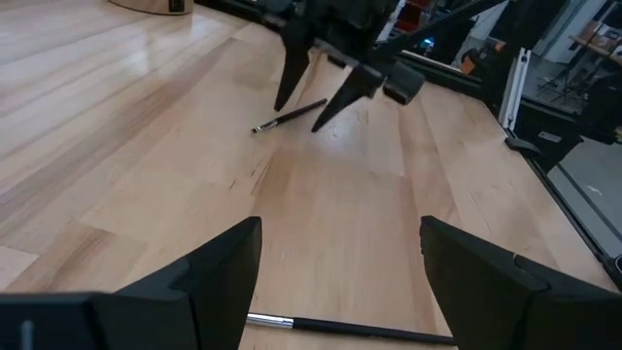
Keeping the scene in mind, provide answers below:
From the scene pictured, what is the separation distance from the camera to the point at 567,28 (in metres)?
3.513

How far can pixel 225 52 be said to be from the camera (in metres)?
0.439

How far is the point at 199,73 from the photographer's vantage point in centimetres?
37.0

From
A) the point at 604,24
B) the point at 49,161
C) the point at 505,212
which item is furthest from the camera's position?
the point at 604,24

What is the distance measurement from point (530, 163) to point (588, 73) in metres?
4.132

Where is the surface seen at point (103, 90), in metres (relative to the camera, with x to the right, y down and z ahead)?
(-0.196, -0.081, 0.291)

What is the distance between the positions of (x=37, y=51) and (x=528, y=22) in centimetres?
68.5

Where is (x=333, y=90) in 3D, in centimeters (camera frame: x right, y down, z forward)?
(2.9, -12.2, 44.3)

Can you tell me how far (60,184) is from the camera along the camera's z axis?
202mm

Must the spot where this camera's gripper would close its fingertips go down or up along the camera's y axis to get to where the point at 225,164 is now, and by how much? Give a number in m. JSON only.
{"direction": "up", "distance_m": 0.030}

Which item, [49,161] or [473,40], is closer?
[49,161]

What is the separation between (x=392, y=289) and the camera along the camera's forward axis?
0.213 m

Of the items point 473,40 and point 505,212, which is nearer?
point 505,212

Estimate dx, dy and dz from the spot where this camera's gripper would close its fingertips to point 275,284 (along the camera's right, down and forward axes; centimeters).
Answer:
(-3.3, 4.6, 8.2)

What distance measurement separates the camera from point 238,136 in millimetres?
296

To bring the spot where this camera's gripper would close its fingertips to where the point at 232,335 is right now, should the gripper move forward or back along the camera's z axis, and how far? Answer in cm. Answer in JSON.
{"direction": "back", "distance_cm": 2.9}

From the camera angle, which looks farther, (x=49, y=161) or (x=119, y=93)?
(x=119, y=93)

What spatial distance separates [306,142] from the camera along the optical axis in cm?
32.2

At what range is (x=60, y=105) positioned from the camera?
25.9 cm

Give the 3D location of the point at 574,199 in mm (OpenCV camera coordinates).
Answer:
(1844, 154, 2198)

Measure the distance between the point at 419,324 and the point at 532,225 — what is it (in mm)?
208

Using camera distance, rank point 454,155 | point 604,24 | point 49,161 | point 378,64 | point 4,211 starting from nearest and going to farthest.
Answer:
point 4,211 < point 49,161 < point 378,64 < point 454,155 < point 604,24

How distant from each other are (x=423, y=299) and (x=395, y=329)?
35 mm

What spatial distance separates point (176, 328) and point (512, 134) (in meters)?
0.587

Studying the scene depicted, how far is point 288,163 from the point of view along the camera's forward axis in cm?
28.6

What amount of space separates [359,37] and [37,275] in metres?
0.290

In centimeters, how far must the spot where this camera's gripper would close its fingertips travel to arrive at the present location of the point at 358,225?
14.6
